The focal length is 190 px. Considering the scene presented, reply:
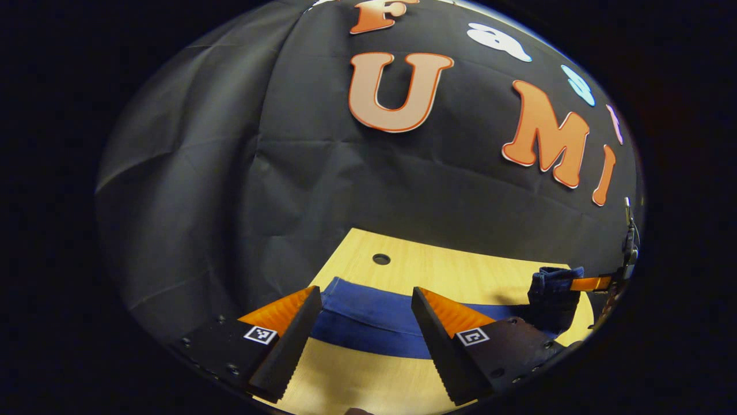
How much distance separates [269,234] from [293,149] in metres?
0.366

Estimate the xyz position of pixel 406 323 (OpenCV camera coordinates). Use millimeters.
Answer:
(81, 276, 330)

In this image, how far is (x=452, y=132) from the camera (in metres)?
0.407

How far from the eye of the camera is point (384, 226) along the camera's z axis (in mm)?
661

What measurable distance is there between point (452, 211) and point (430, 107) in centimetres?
35.6

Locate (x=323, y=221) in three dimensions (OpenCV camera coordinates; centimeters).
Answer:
(-16.8, 3.8, 67.2)

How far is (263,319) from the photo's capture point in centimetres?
8.1

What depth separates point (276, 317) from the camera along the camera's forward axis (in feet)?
0.284

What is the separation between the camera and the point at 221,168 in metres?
0.385

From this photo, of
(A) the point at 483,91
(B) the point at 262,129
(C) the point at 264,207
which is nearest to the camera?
(A) the point at 483,91

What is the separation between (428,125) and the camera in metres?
0.419

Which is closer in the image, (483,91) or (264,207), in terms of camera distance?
(483,91)

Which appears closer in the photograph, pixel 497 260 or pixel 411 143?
pixel 411 143

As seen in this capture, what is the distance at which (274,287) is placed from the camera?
700 millimetres

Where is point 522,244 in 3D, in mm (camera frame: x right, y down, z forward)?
(591, 140, 517)

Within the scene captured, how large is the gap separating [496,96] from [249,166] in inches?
30.39

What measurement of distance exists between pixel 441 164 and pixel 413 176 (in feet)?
0.310

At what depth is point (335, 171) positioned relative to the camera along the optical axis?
565 mm

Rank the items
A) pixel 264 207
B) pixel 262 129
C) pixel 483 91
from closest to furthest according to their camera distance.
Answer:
pixel 483 91
pixel 262 129
pixel 264 207

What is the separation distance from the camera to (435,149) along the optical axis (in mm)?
452

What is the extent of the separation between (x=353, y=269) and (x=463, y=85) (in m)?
0.647

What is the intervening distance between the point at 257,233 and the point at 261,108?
0.503m

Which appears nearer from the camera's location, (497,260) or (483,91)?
(483,91)
